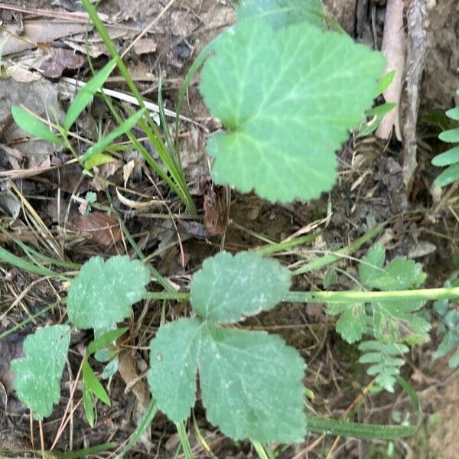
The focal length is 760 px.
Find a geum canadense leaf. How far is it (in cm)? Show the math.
Position in the image: (231, 355)
Endpoints: (217, 255), (243, 437)
Size in pixels = sqrt((243 - 217)^2 + (437 - 255)^2) = 184 px
True size ≈ 10.0 cm
Distance = focal length * true size / size in pixels = 760 * 10.0 / 184 = 41.3 cm
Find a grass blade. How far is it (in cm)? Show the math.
Position in the image: (87, 94)
Endpoints: (63, 126), (113, 60)
Size in pixels = sqrt((113 - 63)^2 + (126 - 60)^2) = 83 px
True size ≈ 4.8 cm
Distance = focal length * true size / size in pixels = 760 * 4.8 / 83 = 44.0 cm
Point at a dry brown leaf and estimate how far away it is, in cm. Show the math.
Position in the image: (98, 227)
Endpoints: (69, 220), (120, 233)
Size in pixels = sqrt((120 - 69)^2 + (233 - 220)^2) = 53 px
True size ≈ 3.4 cm
Distance = focal length * true size / size in pixels = 760 * 3.4 / 53 = 48.8 cm
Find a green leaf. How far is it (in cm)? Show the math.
Position in the image: (284, 106)
Endpoints: (242, 190), (323, 31)
Size in pixels = sqrt((323 - 242)^2 + (190 - 31)^2) = 178 px
True size ≈ 9.0 cm
Distance = focal length * true size / size in pixels = 760 * 9.0 / 178 = 38.4 cm
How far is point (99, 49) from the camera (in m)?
0.483
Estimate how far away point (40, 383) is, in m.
0.446
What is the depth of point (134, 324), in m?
0.495
